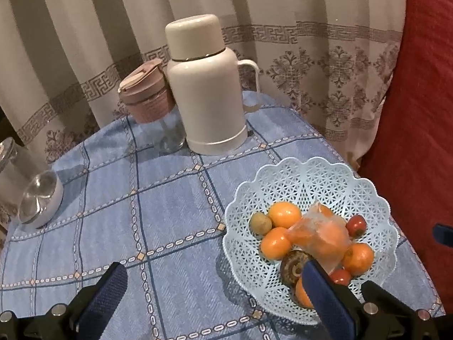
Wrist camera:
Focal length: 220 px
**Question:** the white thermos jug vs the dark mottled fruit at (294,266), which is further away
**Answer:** white thermos jug

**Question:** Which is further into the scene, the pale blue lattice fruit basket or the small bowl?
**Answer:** small bowl

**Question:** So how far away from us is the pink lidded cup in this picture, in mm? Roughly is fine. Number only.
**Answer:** 307

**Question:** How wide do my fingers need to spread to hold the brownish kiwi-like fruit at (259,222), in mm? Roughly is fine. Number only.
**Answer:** 27

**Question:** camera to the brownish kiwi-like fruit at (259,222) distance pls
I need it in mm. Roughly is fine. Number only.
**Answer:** 263

